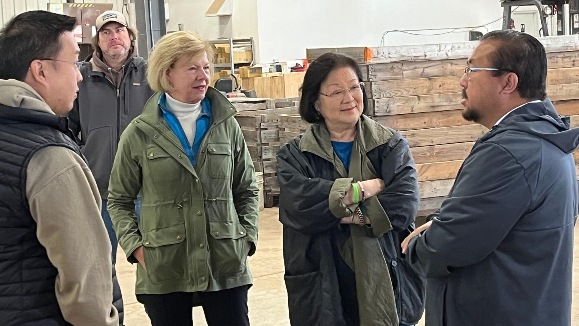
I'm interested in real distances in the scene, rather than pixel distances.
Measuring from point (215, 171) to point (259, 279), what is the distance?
3351 mm

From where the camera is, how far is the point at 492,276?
2.15 meters

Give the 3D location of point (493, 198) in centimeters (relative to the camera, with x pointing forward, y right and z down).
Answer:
(210, 55, 10)

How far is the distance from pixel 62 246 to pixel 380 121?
5.79 metres

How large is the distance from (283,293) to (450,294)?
3.79m

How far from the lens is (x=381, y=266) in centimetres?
274

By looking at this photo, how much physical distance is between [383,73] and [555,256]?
5594 millimetres

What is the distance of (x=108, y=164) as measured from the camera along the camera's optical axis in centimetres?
438

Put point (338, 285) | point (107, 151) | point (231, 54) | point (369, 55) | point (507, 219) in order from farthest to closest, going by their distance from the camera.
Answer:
point (231, 54) > point (369, 55) > point (107, 151) > point (338, 285) > point (507, 219)

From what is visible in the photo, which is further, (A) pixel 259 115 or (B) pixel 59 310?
(A) pixel 259 115

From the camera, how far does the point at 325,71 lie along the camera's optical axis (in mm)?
2918

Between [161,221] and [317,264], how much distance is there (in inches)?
28.0

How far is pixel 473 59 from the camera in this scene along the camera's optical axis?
2.32m

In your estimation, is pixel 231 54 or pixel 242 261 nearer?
pixel 242 261

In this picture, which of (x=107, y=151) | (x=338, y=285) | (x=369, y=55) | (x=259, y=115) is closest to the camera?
(x=338, y=285)

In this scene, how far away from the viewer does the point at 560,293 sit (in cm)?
220

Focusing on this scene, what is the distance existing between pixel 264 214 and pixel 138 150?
6.17 m

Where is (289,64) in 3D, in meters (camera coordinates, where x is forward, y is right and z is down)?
(15.24, -0.01, -1.92)

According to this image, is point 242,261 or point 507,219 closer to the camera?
point 507,219

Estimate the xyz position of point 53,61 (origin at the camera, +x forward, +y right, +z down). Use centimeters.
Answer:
(219, -66, -28)

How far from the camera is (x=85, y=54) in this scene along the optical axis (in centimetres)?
980

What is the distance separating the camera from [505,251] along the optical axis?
7.06ft

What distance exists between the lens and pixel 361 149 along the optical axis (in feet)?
9.41
